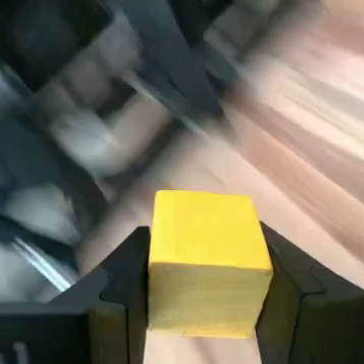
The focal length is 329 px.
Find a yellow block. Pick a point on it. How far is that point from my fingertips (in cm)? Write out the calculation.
Where the fingertips would meet: at (190, 240), depth ~ 10.9 cm
Yellow block: at (208, 260), depth ~ 7.7 cm
Forward = object depth - fingertip depth = 7.7 - 10.9 = -3.2 cm
Right of the fingertips ~ 0.1 cm
Down from the fingertips ~ -0.1 cm
Distance = sqrt(forward**2 + right**2 + down**2) = sqrt((-3.2)**2 + 0.1**2 + (-0.1)**2) = 3.2 cm
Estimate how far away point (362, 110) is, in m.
0.35
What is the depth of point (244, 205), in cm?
9.7
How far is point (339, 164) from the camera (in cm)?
34.9
